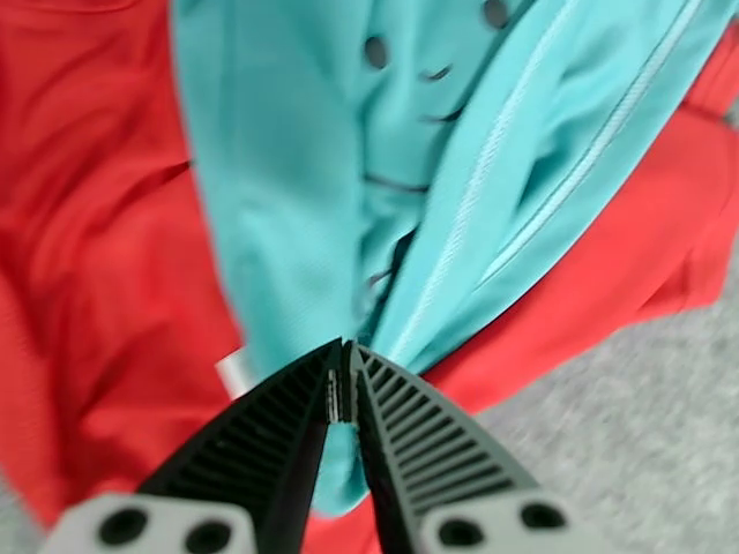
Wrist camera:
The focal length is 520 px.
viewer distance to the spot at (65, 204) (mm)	188
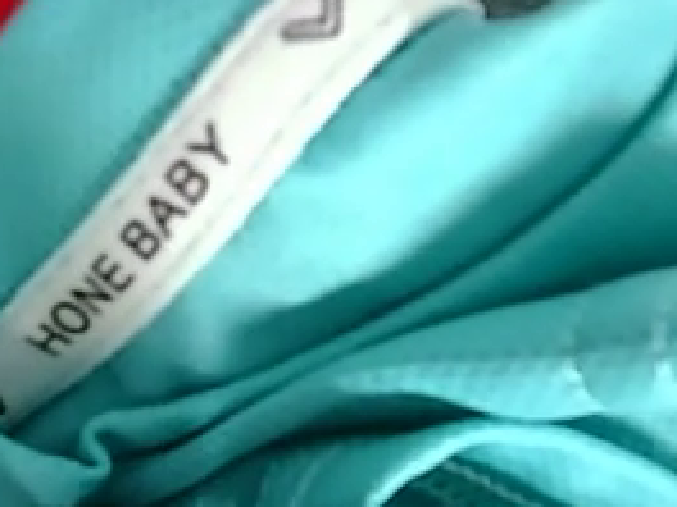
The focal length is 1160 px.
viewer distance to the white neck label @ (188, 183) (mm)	151
